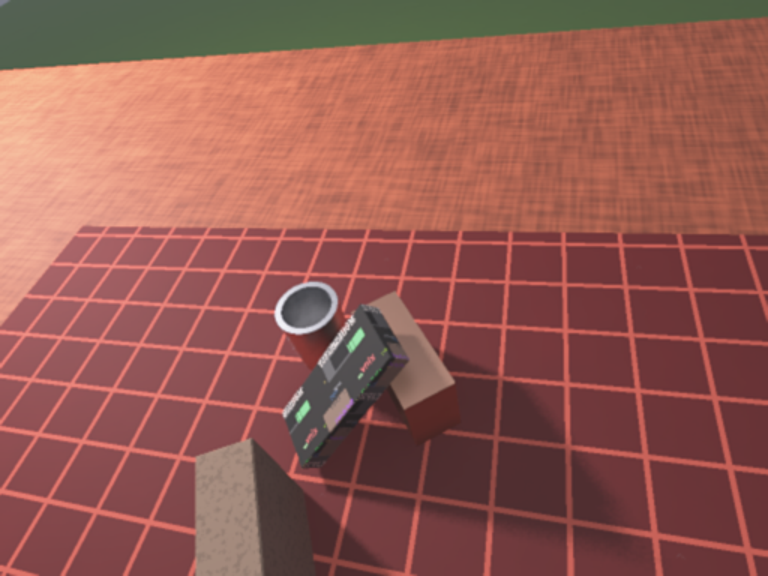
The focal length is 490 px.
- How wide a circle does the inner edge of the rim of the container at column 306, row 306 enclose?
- about 1.3 in
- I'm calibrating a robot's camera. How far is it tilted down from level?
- about 49°
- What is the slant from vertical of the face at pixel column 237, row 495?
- about 90°
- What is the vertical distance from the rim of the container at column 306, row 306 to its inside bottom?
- about 1.8 in
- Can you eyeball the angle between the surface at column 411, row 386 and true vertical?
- about 90°
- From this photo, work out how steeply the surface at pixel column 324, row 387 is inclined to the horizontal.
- about 42°
